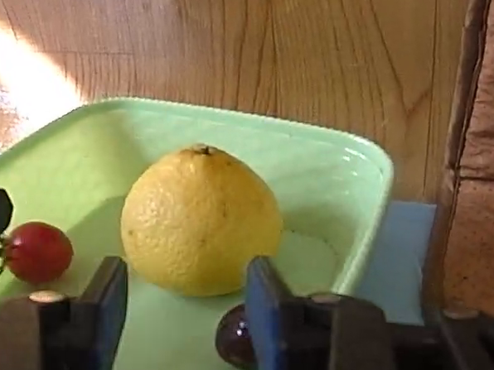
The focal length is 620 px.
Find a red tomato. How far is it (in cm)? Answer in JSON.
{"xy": [34, 250], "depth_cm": 25.4}
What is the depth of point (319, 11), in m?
0.316
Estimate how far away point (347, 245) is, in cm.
25.5
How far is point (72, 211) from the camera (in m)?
0.311
